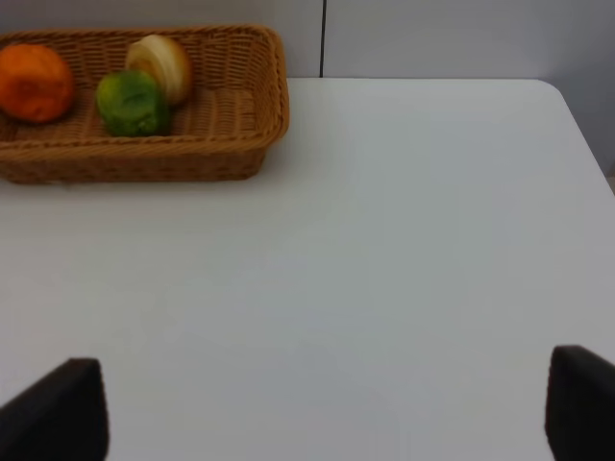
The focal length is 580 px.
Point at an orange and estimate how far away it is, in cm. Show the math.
Location: (36, 84)
Opposite edges: (37, 45), (37, 122)
Size in pixels = 122 - 45 = 77 px
True size: about 7.1 cm
Depth = focal length * true size / size in pixels = 580 * 7.1 / 77 = 53.5 cm
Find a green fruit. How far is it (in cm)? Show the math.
Location: (133, 109)
Opposite edges: (98, 107), (165, 100)
Size in pixels = sqrt((165 - 98)^2 + (107 - 100)^2) = 67 px
True size: about 6.0 cm
Depth = focal length * true size / size in pixels = 580 * 6.0 / 67 = 51.9 cm
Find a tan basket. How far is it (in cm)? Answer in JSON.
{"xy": [233, 115], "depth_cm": 61.1}
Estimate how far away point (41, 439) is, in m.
0.10
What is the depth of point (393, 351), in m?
0.43
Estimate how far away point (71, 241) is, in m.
0.50
